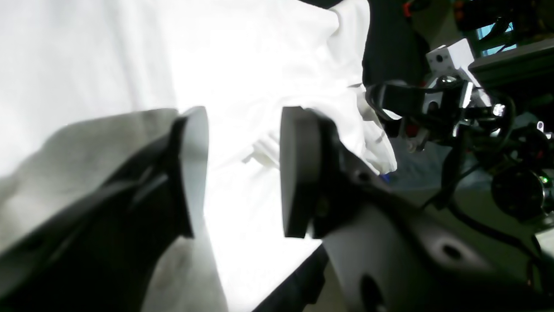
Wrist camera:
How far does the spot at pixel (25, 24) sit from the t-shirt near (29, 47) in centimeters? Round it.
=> 1cm
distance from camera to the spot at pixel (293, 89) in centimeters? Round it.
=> 24cm
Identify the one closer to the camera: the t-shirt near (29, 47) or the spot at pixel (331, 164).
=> The spot at pixel (331, 164)
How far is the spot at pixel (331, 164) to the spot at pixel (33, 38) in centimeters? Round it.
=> 12cm
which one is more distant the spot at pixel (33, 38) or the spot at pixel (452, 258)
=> The spot at pixel (33, 38)
